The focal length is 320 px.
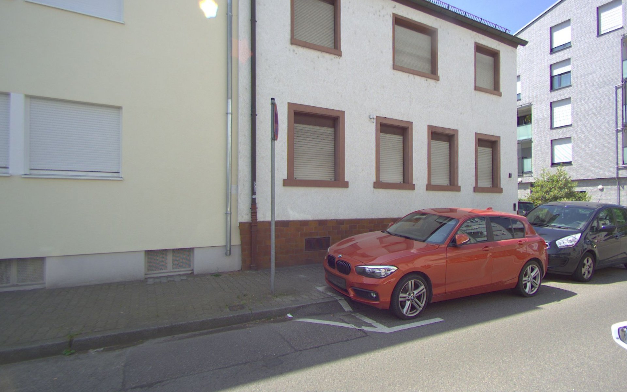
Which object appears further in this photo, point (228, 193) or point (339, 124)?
point (339, 124)

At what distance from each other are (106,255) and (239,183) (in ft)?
8.91

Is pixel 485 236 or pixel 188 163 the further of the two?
pixel 188 163

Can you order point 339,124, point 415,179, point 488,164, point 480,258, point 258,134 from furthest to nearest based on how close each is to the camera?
point 488,164
point 415,179
point 339,124
point 258,134
point 480,258

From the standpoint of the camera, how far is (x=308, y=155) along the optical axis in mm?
7747

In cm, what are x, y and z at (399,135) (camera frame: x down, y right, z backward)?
(-171, 238, -916)

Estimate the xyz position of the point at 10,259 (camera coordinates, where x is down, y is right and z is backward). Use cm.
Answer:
(94, -491, -517)

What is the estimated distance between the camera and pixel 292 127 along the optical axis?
7578 mm

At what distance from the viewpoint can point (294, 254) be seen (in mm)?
7325

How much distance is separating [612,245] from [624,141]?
22178 millimetres

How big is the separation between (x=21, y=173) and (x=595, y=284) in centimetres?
1071

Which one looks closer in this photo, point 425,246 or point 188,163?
point 425,246

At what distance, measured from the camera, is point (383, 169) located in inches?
348

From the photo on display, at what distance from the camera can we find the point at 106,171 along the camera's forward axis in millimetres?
5881

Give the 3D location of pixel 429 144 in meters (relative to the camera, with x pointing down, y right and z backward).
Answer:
(-1.56, 3.44, -9.72)

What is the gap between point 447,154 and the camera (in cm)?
1004

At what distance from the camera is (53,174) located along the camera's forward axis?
18.1 feet

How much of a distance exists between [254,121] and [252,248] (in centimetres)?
263

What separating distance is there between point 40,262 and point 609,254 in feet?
38.1

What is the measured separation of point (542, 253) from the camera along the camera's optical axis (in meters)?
5.82

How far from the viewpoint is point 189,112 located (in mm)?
6489

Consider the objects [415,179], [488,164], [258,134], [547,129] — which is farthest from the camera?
[547,129]

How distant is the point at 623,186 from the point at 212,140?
27.5 meters
